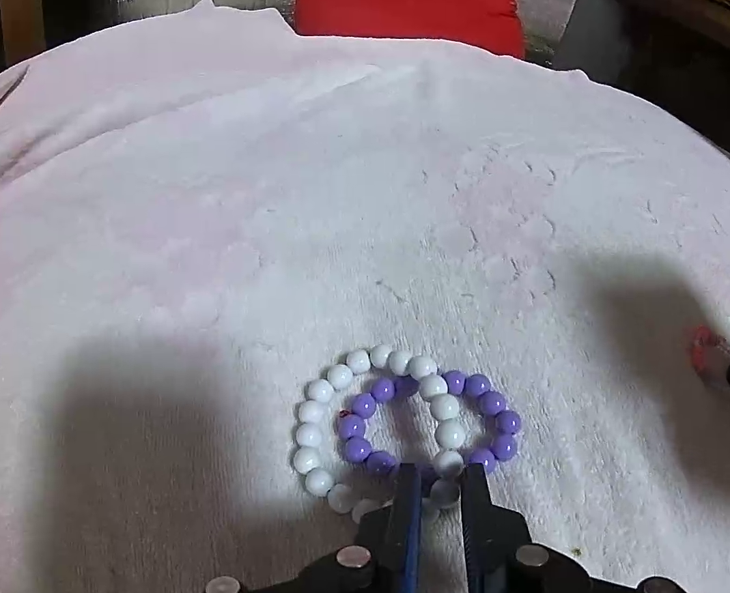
Operator: When you look at this photo, can you tell me which of the two, pixel [442, 145] or the pale pink towel at [299, 207], is positioned farther away from the camera that took it?
Robot: pixel [442, 145]
Operator: Can you tell how far pixel [620, 256] is from the camera?
Robot: 20 centimetres
